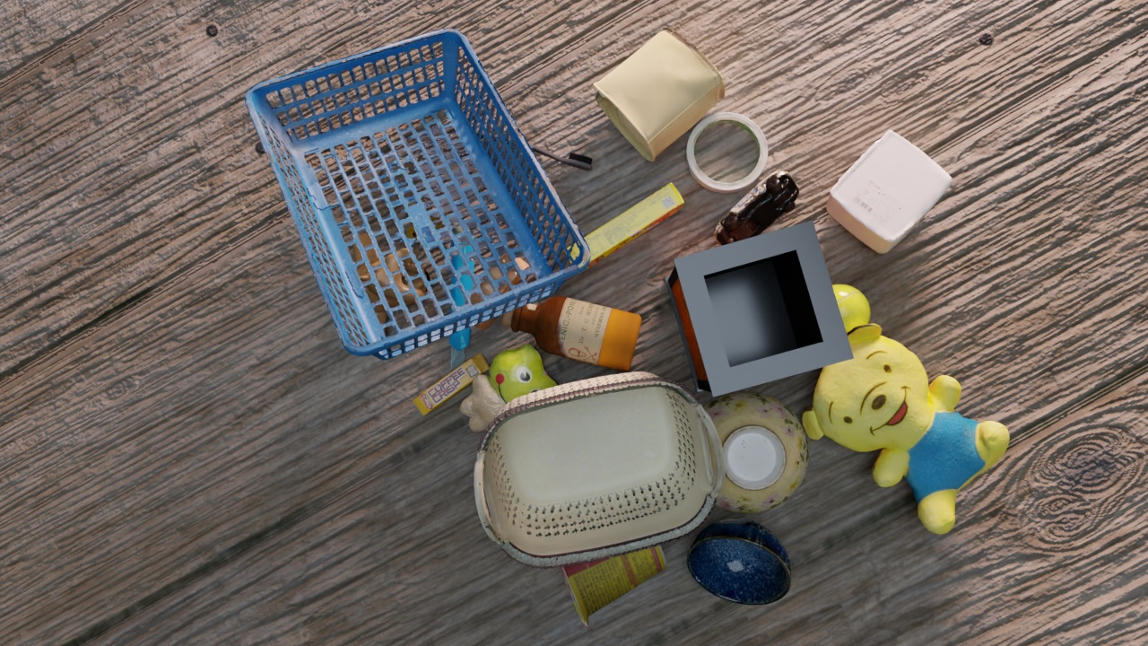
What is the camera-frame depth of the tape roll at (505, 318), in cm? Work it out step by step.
Edge pixels: (521, 258), (478, 330)
Actual span across the line of sight ≈ 9.7 cm
Span in the image = √((521 - 478)² + (330 - 258)²) = 84 px
Focal length ≈ 820 px
Depth = focal length · actual span / span in the image = 820 · 9.7 / 84 = 94.7 cm
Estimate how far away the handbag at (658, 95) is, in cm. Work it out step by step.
Edge pixels: (617, 128), (702, 54)
Actual span across the line of sight ≈ 13.1 cm
Span in the image = √((702 - 617)² + (128 - 54)²) = 113 px
Depth = focal length · actual span / span in the image = 820 · 13.1 / 113 = 95.1 cm
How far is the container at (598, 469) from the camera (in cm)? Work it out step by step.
Edge pixels: (473, 474), (724, 474)
Actual span across the line of sight ≈ 27.0 cm
Span in the image = 724 - 473 = 251 px
Depth = focal length · actual span / span in the image = 820 · 27.0 / 251 = 88.2 cm
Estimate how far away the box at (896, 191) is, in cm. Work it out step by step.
Edge pixels: (924, 152), (849, 232)
Actual span across the line of sight ≈ 12.7 cm
Span in the image = √((924 - 849)² + (232 - 152)²) = 110 px
Depth = focal length · actual span / span in the image = 820 · 12.7 / 110 = 94.7 cm
